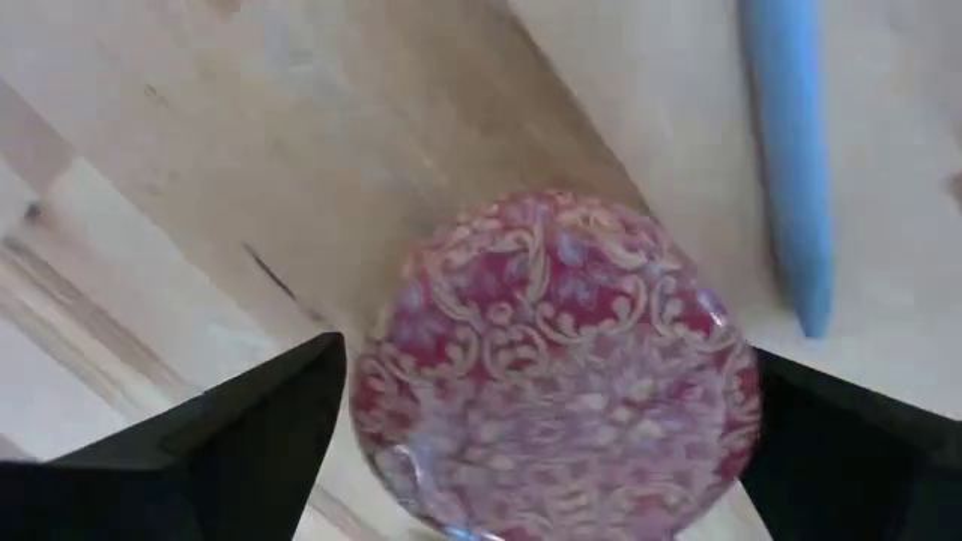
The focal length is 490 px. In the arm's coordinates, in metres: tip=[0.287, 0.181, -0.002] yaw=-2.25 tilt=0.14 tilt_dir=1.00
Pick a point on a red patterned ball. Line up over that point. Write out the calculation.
Red patterned ball: pixel (556, 361)
Going straight down, the gripper lands at: (525, 354)
Error right in the picture ≈ 0.007 m
Error up in the picture ≈ 0.017 m
Picture right, in the arm's axes = (cos(yaw), sin(yaw)) = (cos(-2.25), sin(-2.25)) = (-0.628, -0.778)
Picture up, in the arm's axes = (-sin(yaw), cos(yaw)) = (0.778, -0.628)
Move = error right * picture right + error up * picture up = 0.007 * (-0.628, -0.778) + 0.017 * (0.778, -0.628) = (0.009, -0.016) m
Target = tip + move = (0.287, 0.181) + (0.009, -0.016) = (0.296, 0.165) m
Length of the move = sqrt(0.009^2 + (-0.016)^2) = 0.018 m
Lined up before the move (within 0.02 m)? 0.018 < 0.02, so yes
